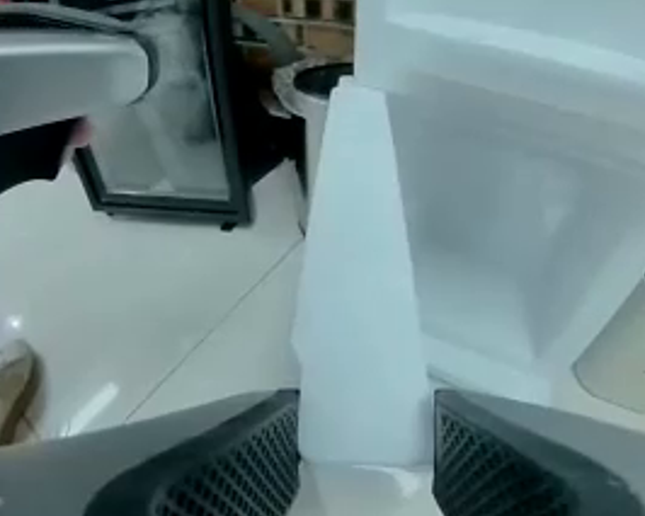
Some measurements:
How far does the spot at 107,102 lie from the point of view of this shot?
The spot at 107,102 sits about 118 mm away.
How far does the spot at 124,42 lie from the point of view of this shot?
The spot at 124,42 sits about 109 mm away.
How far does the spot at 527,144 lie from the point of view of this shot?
The spot at 527,144 sits about 248 mm away.
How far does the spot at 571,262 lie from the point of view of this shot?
The spot at 571,262 sits about 315 mm away.
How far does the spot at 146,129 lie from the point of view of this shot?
The spot at 146,129 sits about 667 mm away.
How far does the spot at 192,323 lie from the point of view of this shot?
The spot at 192,323 sits about 598 mm away.
